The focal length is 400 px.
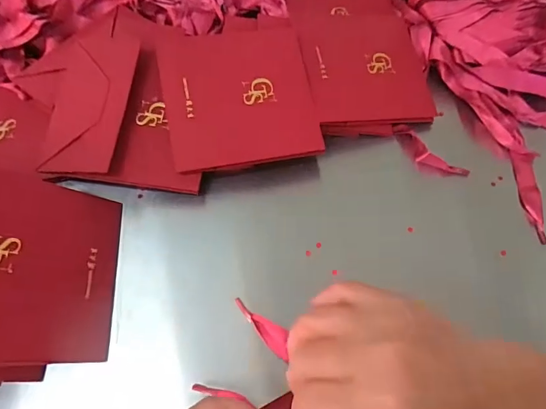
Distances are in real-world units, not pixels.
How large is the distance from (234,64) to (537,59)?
0.34 m

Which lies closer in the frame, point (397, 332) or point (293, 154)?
point (397, 332)

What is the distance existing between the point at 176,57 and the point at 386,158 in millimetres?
236

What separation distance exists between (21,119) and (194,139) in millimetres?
198

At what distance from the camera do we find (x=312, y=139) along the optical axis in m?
0.39

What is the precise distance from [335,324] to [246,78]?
272 mm

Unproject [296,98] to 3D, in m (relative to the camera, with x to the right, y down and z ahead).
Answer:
(0.025, -0.104, 0.397)

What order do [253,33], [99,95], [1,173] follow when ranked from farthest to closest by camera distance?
1. [253,33]
2. [99,95]
3. [1,173]

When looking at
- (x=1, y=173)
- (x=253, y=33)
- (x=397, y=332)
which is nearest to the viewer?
(x=397, y=332)

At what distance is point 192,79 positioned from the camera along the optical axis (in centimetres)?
39.4

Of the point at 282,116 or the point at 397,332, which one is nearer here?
the point at 397,332

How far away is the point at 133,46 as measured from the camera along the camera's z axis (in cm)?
40.2

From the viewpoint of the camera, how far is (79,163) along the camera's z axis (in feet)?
1.20

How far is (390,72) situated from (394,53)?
0.04 metres

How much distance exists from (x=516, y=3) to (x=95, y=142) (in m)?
0.45

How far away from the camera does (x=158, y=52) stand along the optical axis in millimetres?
401

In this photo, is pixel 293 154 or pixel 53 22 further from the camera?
pixel 53 22

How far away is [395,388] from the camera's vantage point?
0.17 m

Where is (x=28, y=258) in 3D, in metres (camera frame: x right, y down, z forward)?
(-0.177, 0.040, 0.312)

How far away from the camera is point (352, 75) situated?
42.3 cm

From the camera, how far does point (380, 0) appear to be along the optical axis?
52.7 centimetres

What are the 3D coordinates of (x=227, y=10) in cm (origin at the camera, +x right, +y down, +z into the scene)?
(-5.2, -23.4, 49.4)

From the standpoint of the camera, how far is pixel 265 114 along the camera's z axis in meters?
0.39
